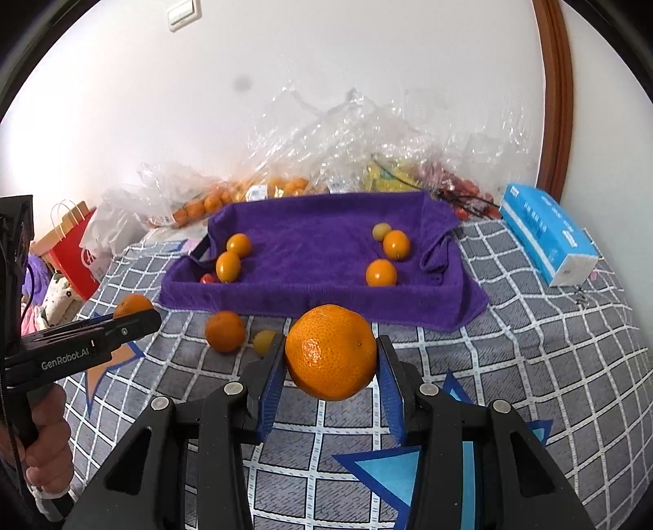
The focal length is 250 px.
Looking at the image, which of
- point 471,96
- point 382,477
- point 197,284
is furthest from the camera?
point 471,96

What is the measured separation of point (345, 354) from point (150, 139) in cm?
71.1

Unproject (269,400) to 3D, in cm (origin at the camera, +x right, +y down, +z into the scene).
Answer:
(-2.1, 4.2, 7.6)

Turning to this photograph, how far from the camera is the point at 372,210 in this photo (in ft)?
1.200

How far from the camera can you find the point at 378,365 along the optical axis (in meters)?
0.103

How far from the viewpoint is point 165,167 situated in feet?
1.180

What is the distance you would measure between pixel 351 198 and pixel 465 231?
17.5 centimetres

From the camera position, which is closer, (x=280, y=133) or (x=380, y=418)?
(x=380, y=418)

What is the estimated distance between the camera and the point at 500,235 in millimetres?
287

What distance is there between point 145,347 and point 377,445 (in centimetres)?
26.4

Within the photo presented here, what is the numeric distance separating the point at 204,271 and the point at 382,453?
0.978ft

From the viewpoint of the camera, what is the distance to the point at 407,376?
0.083 meters

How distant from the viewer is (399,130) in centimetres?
32.3

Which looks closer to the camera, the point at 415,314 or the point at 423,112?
the point at 415,314

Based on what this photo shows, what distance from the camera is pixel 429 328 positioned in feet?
0.697

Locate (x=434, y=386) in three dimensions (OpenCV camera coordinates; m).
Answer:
(0.035, 0.037, 0.075)

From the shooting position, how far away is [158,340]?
0.787 ft

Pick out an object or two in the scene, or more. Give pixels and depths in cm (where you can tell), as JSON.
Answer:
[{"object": "blue tissue pack", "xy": [547, 239]}, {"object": "small yellow-green fruit", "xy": [264, 341]}, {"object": "tray", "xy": [327, 298]}, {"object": "mandarin", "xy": [331, 353], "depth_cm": 9.5}, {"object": "red paper bag", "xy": [72, 249]}]
